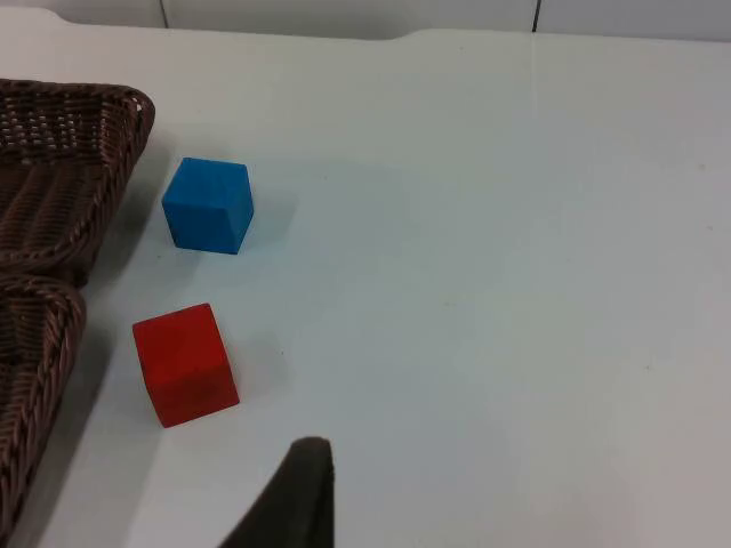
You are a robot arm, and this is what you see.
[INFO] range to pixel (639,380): 44.6 centimetres
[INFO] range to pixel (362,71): 68.2 centimetres
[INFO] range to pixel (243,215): 52.7 centimetres
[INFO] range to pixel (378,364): 45.7 centimetres
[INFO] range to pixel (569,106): 63.9 centimetres
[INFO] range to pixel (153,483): 40.6 centimetres
